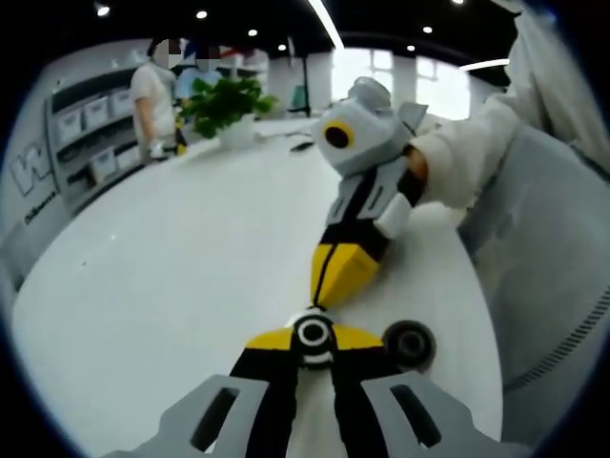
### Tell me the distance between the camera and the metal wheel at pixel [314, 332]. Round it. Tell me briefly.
Estimated at 12 centimeters.

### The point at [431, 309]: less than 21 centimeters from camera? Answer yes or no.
yes

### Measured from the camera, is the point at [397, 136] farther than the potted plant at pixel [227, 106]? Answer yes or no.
no

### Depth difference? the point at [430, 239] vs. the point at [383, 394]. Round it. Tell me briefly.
Close to 17 centimeters.

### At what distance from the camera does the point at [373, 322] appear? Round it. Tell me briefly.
It's 14 centimeters away.

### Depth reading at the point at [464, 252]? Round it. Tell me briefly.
Roughly 20 centimeters from the viewpoint.

